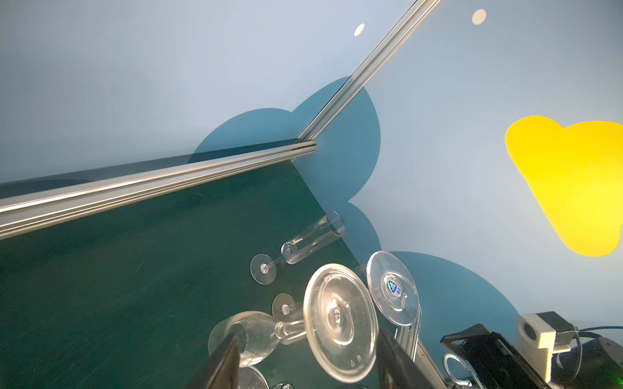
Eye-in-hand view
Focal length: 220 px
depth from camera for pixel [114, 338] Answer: 0.308 m.
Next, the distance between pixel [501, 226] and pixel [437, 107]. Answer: 0.346 m.
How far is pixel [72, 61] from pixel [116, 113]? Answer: 0.072 m.
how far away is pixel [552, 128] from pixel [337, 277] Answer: 0.662 m.
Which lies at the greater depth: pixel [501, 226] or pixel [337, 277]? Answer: Pixel [501, 226].
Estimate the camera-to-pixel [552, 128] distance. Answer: 0.489 m.
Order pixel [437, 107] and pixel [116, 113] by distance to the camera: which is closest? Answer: Pixel [116, 113].
